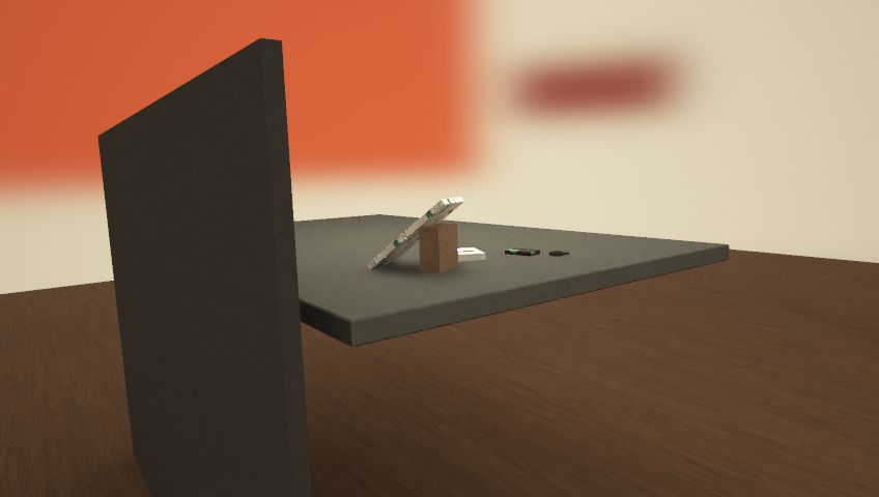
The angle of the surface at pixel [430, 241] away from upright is 0 degrees.
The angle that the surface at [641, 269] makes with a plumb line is 0 degrees.
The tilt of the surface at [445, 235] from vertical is 0 degrees.
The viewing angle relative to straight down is 82 degrees.
